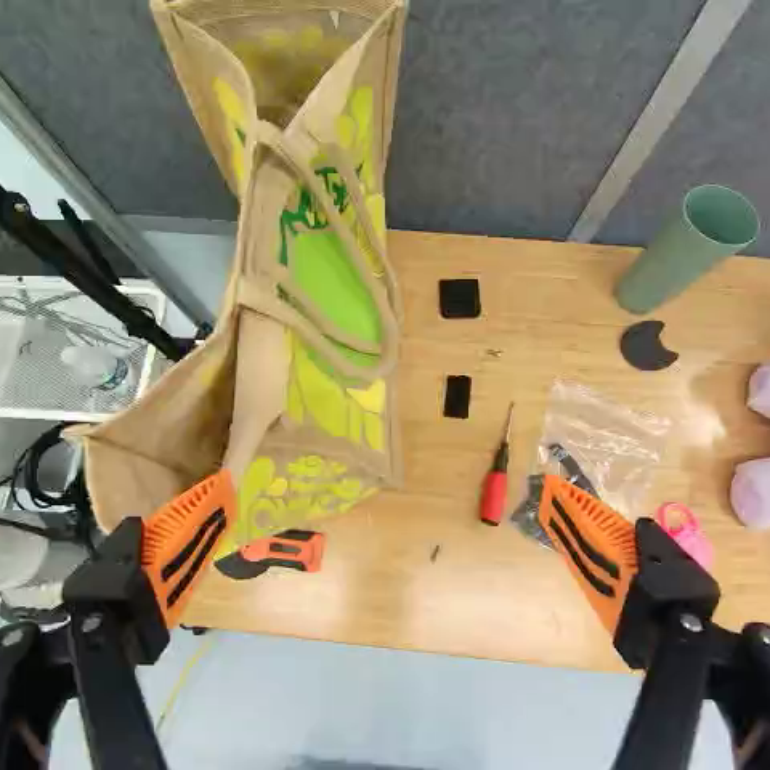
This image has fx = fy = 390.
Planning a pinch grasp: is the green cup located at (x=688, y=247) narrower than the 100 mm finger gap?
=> Yes.
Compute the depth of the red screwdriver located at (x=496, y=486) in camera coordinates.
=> Somewhere near 47.9 cm.
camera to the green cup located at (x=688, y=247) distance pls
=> About 44.1 cm from the camera.
